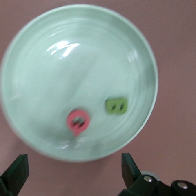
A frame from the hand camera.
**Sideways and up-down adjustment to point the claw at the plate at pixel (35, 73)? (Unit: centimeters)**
left 5.4 cm, up 8.7 cm

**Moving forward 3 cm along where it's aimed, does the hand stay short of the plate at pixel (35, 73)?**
yes

